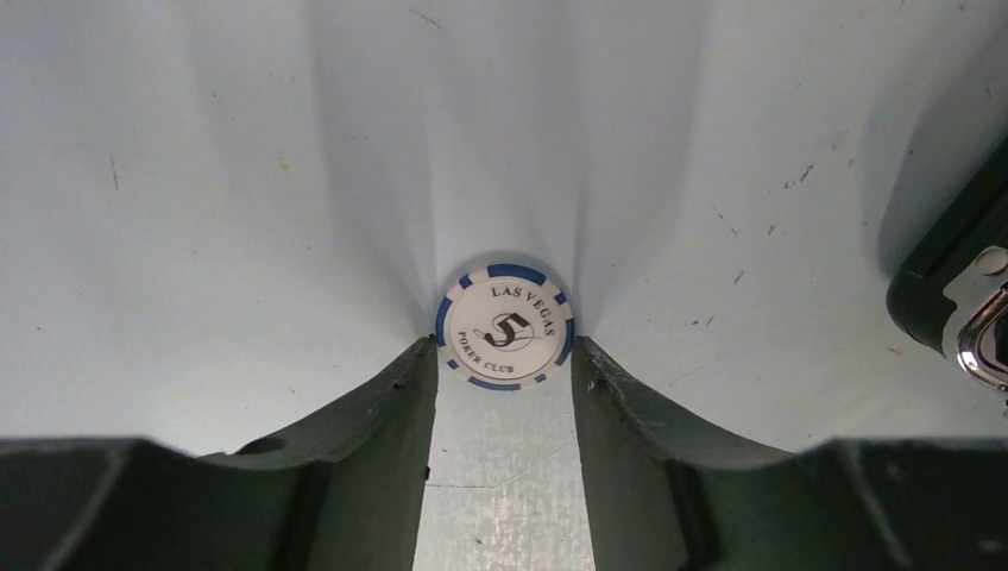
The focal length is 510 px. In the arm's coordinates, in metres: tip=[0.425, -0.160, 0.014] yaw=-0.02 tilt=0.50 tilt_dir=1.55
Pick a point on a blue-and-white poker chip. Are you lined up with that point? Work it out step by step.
Blue-and-white poker chip: pixel (505, 318)
Where the gripper would land: (502, 351)
Error right in the picture ≈ 0.001 m
Error up in the picture ≈ 0.011 m
Picture right, in the arm's axes = (cos(yaw), sin(yaw)) = (cos(-0.02), sin(-0.02)) = (1.000, -0.020)
Picture up, in the arm's axes = (-sin(yaw), cos(yaw)) = (0.020, 1.000)
Move = error right · picture right + error up · picture up = 0.001 · (1.000, -0.020) + 0.011 · (0.020, 1.000) = (0.001, 0.011) m
Target = tip + move = (0.425, -0.160) + (0.001, 0.011) = (0.426, -0.149) m
Distance to move = √(0.001² + 0.011²) = 0.011 m
Lined up (within 0.02 m)? 0.011 < 0.02, so yes
